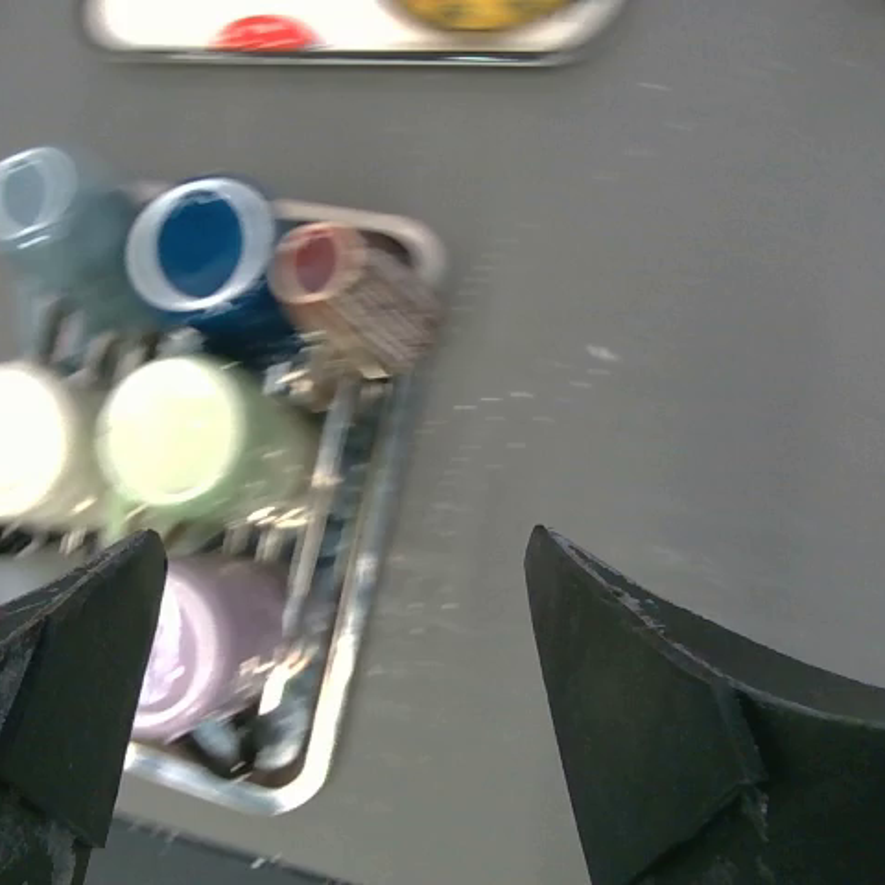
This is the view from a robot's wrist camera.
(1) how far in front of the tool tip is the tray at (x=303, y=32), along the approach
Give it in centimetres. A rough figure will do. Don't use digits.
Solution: forty-three centimetres
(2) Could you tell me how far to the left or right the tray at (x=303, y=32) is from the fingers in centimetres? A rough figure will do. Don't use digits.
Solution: left: three centimetres
